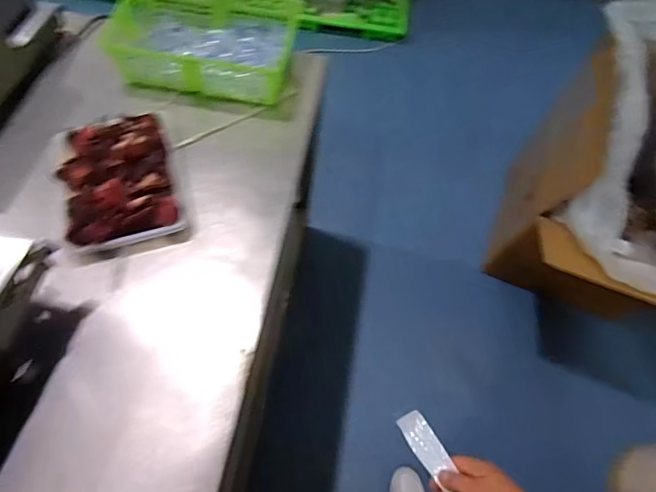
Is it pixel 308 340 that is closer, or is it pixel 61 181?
pixel 61 181

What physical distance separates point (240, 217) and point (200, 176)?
106 mm

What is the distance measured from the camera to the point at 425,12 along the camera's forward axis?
223.6 cm

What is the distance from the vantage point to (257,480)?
1106 mm

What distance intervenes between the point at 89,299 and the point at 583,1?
2485mm

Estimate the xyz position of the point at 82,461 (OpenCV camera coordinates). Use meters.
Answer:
(-0.315, 0.274, 0.570)

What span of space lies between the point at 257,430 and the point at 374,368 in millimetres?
383

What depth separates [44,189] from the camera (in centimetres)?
75.6

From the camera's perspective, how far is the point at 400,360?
4.420ft

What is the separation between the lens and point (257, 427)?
1137 mm

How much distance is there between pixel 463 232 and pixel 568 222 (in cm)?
30.3

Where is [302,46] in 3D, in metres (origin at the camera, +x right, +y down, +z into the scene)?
(-0.112, -0.853, 1.877)

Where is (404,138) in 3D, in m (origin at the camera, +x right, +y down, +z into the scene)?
(0.225, -0.325, 1.359)

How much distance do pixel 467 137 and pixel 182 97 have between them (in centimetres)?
82.1

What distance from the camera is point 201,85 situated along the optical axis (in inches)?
32.04

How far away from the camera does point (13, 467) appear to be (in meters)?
0.56

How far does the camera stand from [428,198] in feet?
4.50

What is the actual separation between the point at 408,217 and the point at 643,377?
778mm

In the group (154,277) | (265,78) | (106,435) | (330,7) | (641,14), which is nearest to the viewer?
(106,435)

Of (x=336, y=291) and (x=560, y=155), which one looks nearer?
(x=560, y=155)

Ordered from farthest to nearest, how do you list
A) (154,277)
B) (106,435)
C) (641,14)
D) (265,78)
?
(641,14) > (265,78) > (154,277) > (106,435)

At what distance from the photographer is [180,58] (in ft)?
2.55

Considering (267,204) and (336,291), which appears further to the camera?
(336,291)
